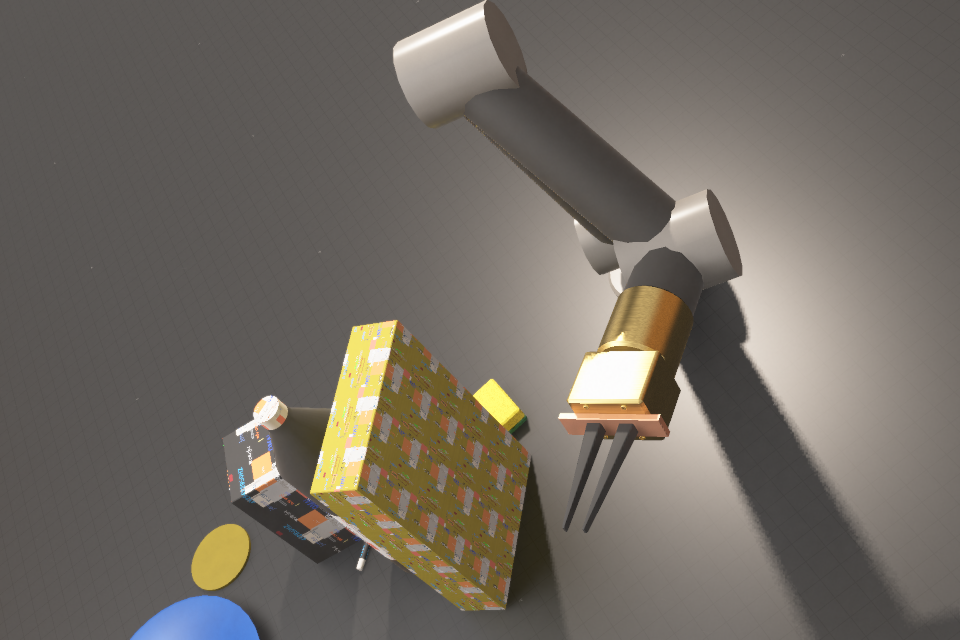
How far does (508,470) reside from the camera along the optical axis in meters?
1.484

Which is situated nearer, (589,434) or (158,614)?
(589,434)

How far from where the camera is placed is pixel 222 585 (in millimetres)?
1657

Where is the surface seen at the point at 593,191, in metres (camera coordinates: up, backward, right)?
(0.110, -1.152, 0.097)

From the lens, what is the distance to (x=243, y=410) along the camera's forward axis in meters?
1.818

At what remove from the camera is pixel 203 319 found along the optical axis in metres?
1.968

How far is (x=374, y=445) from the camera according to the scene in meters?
1.267

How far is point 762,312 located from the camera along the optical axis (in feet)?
4.873

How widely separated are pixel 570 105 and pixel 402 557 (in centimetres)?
73.5

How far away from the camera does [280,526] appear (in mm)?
1537

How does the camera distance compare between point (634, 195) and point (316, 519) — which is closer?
point (634, 195)

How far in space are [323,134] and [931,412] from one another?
1082mm

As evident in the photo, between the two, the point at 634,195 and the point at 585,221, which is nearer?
the point at 634,195

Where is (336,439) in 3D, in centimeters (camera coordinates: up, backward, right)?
(-11.4, -128.1, -13.7)

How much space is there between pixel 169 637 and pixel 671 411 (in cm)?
83.3

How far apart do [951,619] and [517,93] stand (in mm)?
607

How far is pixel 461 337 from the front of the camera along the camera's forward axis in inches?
66.58
